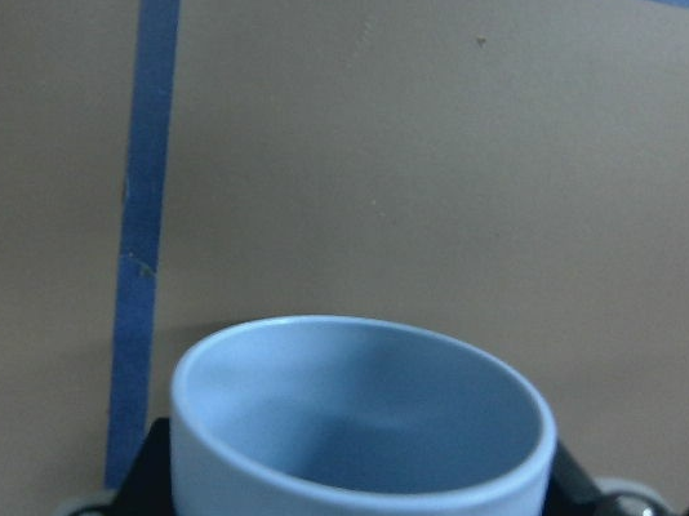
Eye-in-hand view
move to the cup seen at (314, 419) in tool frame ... left: 0.7 centimeters, up: 0.8 centimeters, back: 0.9 centimeters
